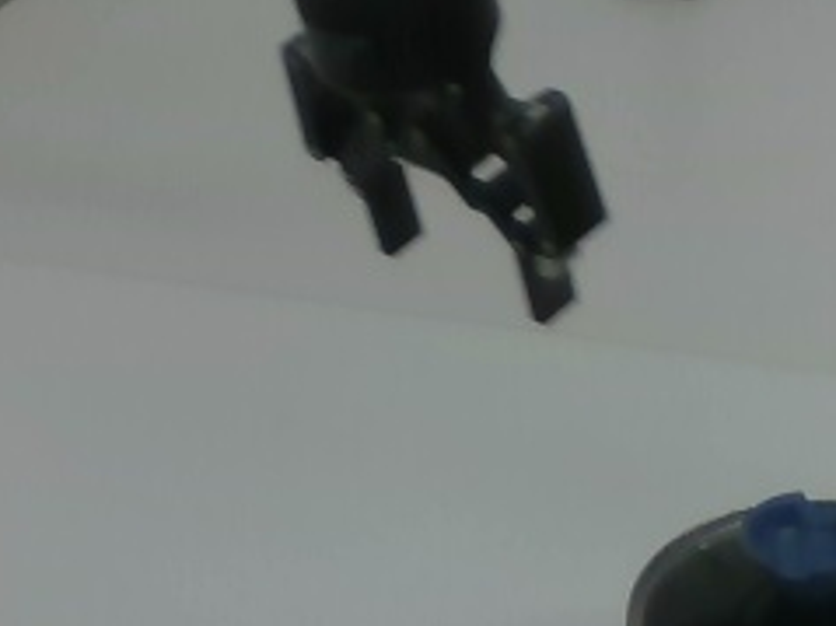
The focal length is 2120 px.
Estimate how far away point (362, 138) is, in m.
0.847
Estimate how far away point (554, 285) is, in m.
0.831
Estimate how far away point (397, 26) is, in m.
0.765
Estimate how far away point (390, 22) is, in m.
0.765
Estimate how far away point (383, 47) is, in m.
0.771
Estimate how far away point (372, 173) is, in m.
0.886
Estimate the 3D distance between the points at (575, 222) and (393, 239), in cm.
12.4
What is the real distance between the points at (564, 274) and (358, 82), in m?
0.116
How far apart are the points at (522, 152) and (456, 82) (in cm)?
3.7
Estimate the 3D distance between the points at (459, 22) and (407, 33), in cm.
2.1
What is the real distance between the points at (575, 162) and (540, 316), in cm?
7.6
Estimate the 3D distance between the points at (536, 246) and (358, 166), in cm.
9.7
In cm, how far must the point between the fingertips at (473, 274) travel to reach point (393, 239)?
4.4
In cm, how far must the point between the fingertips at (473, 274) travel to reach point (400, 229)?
4.4
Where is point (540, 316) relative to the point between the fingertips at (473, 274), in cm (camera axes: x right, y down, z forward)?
2.4, 1.9, -4.0
